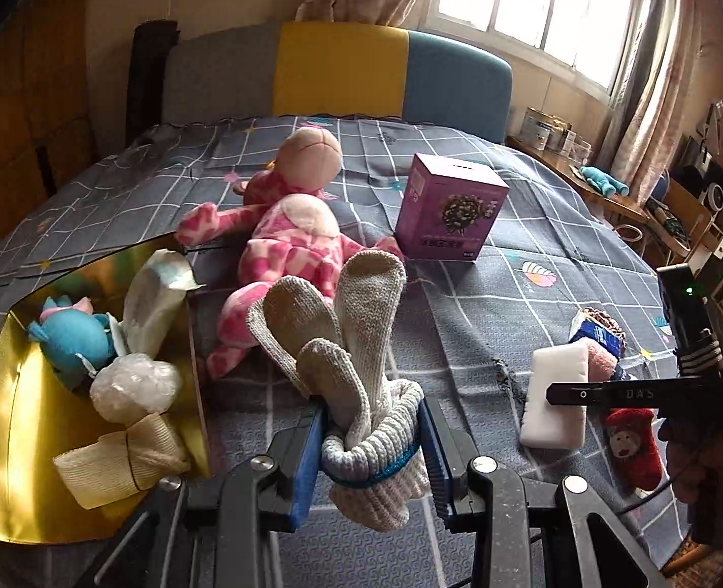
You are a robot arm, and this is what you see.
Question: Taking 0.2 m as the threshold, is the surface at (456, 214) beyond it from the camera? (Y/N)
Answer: Y

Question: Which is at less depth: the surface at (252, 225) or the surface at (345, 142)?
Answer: Should be the surface at (252, 225).

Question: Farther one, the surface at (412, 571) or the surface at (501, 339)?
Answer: The surface at (501, 339) is farther.

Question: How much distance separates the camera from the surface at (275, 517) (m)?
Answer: That's 0.060 m.

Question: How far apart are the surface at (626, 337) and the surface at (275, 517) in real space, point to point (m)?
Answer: 0.502 m or so.

